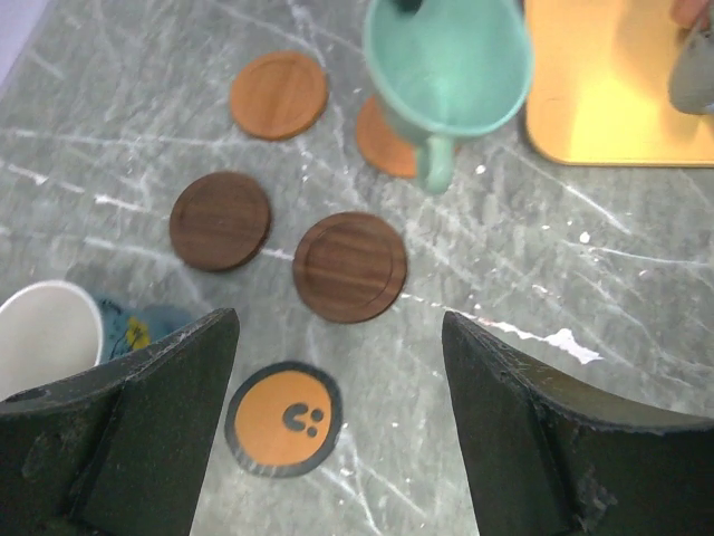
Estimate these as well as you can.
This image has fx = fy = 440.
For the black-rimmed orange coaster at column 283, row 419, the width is 3.5 in.
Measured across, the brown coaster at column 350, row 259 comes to 3.5 in.
